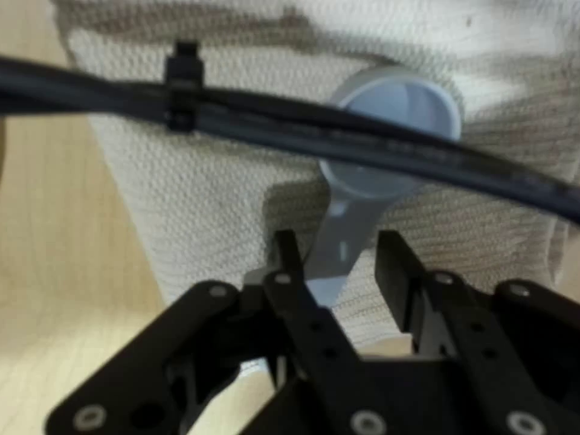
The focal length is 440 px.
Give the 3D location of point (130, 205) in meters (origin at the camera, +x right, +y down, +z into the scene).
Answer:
(-0.055, -0.004, 0.151)

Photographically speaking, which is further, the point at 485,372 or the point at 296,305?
the point at 296,305

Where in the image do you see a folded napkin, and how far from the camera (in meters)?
(210, 199), 0.152 meters

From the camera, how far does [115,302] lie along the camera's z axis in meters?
0.187

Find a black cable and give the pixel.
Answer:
(259, 129)

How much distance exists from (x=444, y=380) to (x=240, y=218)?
0.297 feet

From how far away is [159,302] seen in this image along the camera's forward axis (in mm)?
193

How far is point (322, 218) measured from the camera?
164 millimetres

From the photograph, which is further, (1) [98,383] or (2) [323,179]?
(2) [323,179]

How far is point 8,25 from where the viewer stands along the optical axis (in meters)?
0.116

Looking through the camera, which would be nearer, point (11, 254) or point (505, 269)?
point (11, 254)

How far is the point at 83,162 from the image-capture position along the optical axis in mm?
145

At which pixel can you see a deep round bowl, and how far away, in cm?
(403, 105), 14.7 cm

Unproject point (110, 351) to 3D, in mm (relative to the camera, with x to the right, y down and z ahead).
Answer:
(-85, 63, 204)

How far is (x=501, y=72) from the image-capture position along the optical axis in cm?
15.1

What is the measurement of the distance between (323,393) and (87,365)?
16.9cm

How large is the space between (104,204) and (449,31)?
0.127m

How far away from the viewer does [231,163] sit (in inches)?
5.79

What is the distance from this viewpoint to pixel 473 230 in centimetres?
19.0

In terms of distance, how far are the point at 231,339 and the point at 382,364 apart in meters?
0.039
